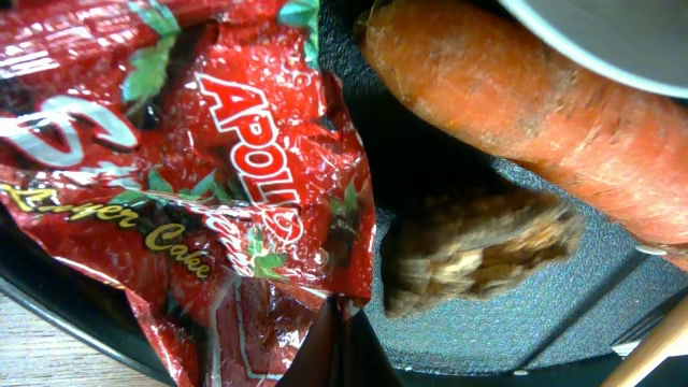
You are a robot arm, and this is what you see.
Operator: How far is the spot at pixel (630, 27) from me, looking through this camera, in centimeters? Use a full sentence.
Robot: From the look of it, the spot at pixel (630, 27) is 5.8 cm from the camera.
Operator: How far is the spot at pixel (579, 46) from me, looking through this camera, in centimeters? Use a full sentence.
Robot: The picture puts the spot at pixel (579, 46) at a depth of 4.9 cm.
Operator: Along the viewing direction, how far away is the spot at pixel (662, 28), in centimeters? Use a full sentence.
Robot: The spot at pixel (662, 28) lies at roughly 6.1 cm from the camera.
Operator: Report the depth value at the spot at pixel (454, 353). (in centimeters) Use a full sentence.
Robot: The spot at pixel (454, 353) is at a depth of 13.8 cm.
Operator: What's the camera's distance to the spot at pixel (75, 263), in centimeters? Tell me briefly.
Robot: The depth of the spot at pixel (75, 263) is 6.8 cm.
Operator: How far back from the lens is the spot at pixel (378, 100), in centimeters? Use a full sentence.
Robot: The camera's distance to the spot at pixel (378, 100) comes out to 7.6 cm.
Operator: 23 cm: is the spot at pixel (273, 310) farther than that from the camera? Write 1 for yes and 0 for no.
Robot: 0
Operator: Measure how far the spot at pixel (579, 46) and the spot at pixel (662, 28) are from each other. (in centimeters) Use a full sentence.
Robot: The estimated distance from the spot at pixel (662, 28) to the spot at pixel (579, 46) is 2.7 cm.
